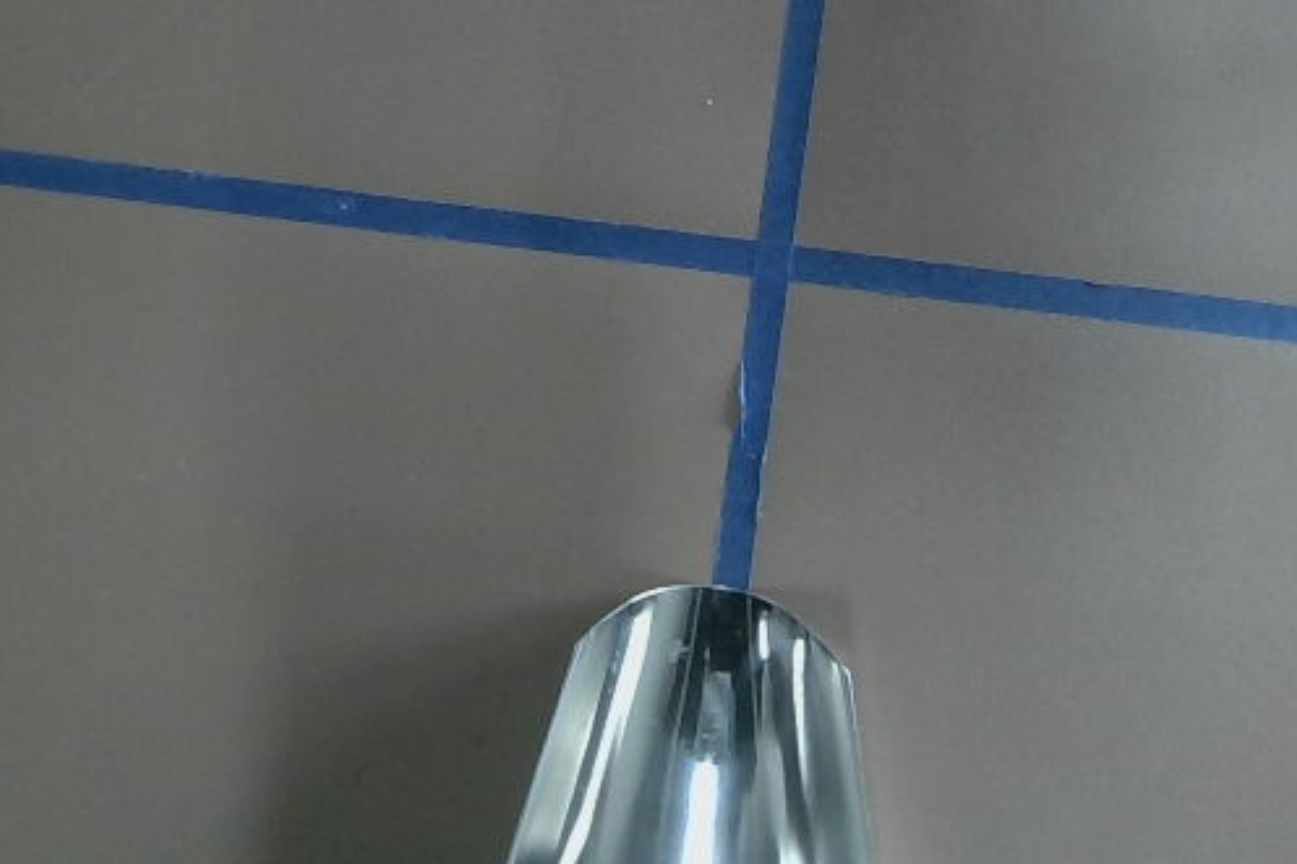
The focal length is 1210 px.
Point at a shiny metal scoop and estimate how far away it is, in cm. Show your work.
Position in the image: (695, 828)
Edge pixels: (536, 773), (859, 773)
Size in pixels = 859 - 536 = 323 px
Actual size ≈ 8.2 cm
Distance from the camera = focal length * actual size / size in pixels = 1210 * 8.2 / 323 = 30.7 cm
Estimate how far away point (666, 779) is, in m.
0.305
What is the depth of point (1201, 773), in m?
0.323
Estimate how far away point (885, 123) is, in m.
0.333
